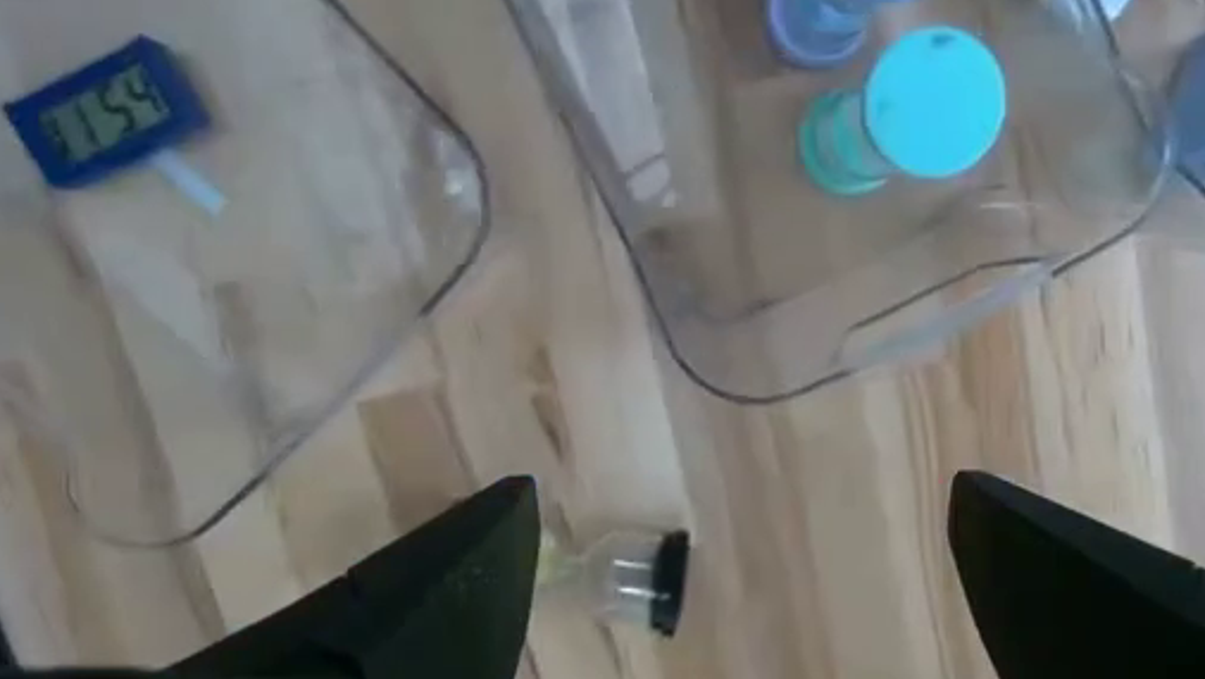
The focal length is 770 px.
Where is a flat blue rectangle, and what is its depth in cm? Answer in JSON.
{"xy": [108, 113], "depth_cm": 29.3}
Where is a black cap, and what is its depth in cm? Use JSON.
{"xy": [670, 582], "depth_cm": 34.4}
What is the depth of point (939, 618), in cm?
36.8
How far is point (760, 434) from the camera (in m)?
0.348
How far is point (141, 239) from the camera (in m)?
0.315
